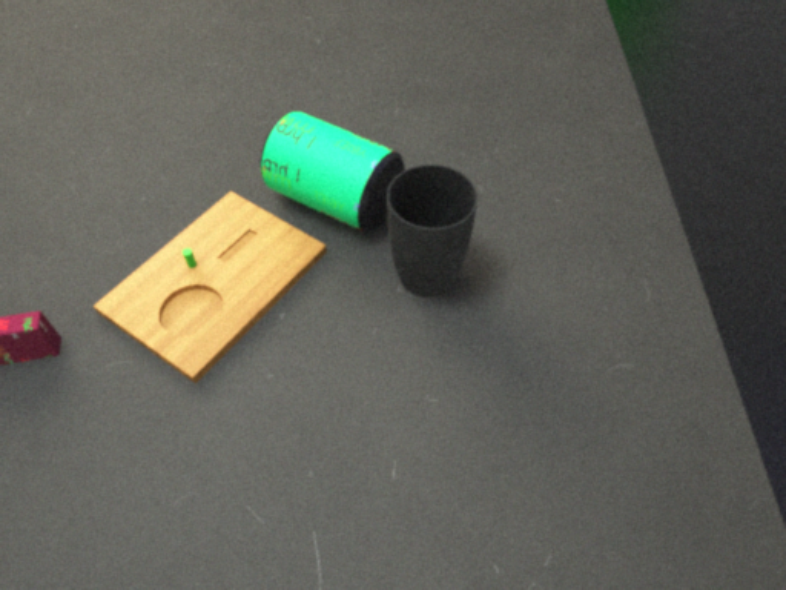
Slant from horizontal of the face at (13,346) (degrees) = 90
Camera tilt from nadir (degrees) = 36
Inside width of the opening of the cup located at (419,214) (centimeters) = 6.4
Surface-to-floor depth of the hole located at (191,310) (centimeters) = 0.7
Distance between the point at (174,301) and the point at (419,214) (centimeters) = 21.6
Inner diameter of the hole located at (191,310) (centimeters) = 5.2
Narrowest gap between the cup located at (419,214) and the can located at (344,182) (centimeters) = 2.9
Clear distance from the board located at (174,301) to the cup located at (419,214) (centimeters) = 6.4
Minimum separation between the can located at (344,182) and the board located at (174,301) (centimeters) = 2.0
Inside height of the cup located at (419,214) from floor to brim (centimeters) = 9.2
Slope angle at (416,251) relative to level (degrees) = 88
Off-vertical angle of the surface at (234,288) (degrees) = 90
